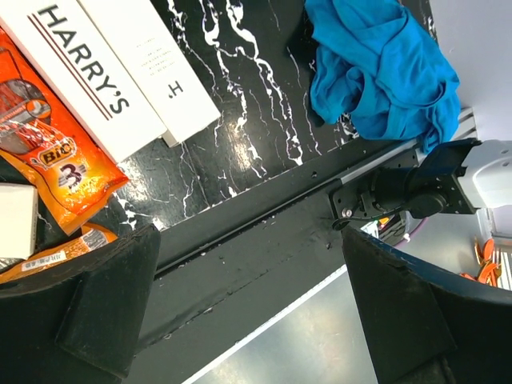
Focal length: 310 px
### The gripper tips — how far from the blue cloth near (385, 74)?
Distance is 0.385m.

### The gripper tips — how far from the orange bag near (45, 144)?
Distance is 0.215m.

